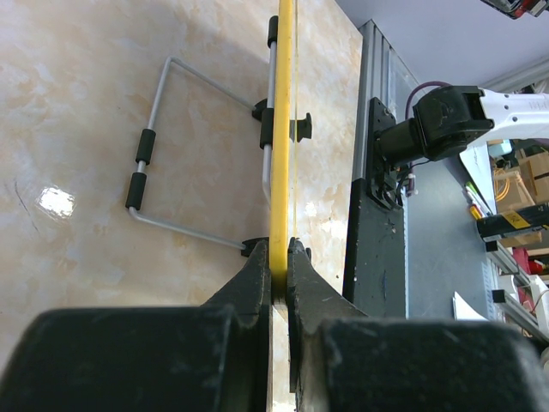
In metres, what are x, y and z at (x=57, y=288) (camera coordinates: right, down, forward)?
(-0.131, 0.049, 0.196)

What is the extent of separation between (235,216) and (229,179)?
35mm

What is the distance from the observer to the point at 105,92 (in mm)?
247

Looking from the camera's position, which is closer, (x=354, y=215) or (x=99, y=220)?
(x=99, y=220)

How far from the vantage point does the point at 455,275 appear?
0.629m

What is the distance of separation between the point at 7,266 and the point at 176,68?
20.4 cm

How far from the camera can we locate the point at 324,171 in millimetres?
423

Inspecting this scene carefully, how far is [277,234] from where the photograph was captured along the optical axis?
0.113 m

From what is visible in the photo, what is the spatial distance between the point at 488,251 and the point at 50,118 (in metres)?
0.887

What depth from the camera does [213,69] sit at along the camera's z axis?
33.0 centimetres

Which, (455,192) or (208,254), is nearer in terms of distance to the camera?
(208,254)

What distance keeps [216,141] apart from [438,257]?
468 mm

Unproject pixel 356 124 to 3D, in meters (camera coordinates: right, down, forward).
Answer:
(0.123, -0.130, 0.532)

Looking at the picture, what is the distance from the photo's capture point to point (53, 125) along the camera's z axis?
0.710ft

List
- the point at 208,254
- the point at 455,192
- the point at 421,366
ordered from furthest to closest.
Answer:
the point at 455,192 → the point at 208,254 → the point at 421,366

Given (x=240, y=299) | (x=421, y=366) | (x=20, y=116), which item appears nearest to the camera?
(x=421, y=366)

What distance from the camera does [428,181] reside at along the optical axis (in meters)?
0.651

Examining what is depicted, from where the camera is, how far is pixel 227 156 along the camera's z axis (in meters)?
0.315

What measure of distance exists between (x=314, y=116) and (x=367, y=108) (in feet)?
0.505

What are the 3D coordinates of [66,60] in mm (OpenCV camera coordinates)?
(-149, -102, 232)

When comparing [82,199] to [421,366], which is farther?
[82,199]

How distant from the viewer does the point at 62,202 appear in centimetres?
20.9

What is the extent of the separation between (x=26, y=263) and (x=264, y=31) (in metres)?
0.353
